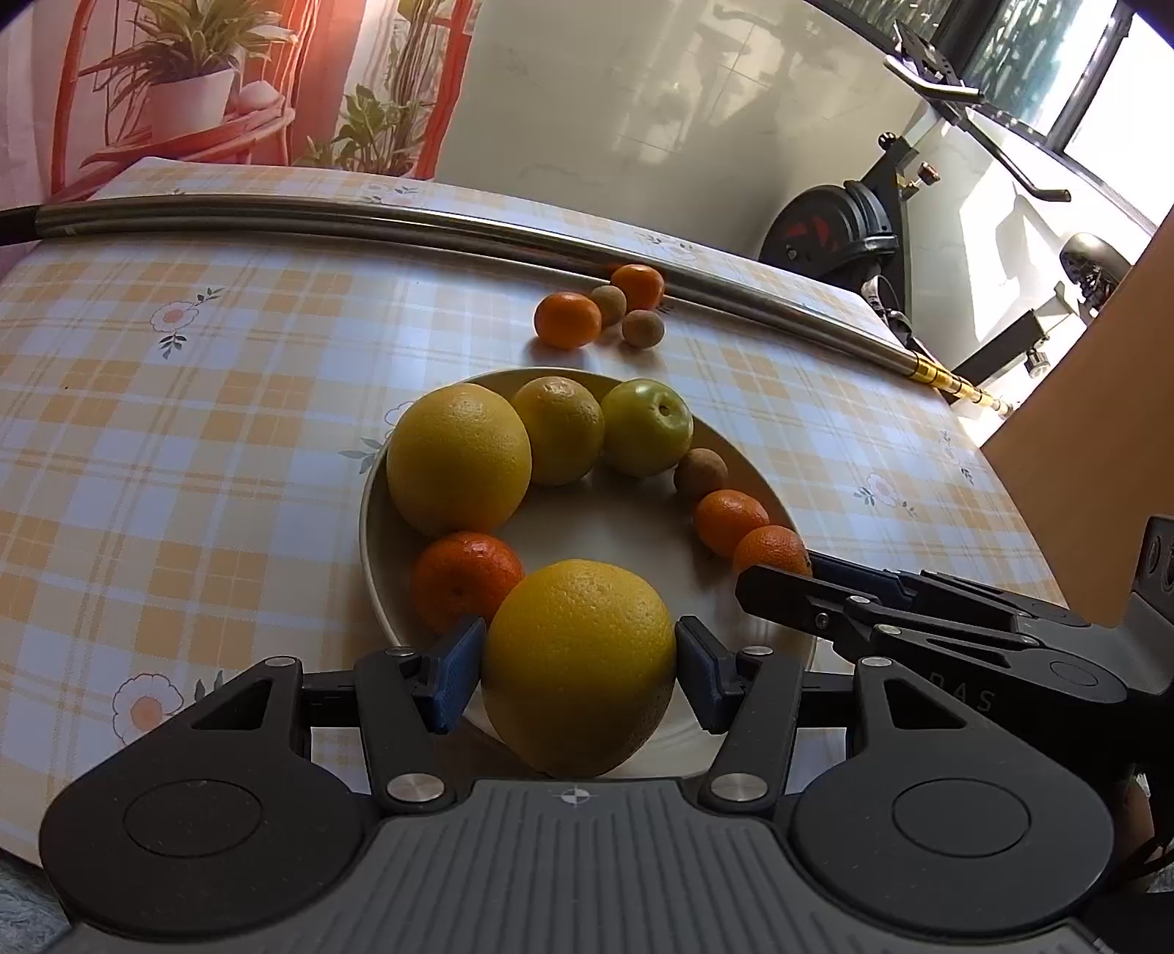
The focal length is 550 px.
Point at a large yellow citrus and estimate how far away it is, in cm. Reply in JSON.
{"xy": [580, 647], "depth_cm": 11.8}
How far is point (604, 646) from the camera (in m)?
0.118
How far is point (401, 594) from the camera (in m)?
0.183
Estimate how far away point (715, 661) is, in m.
0.107
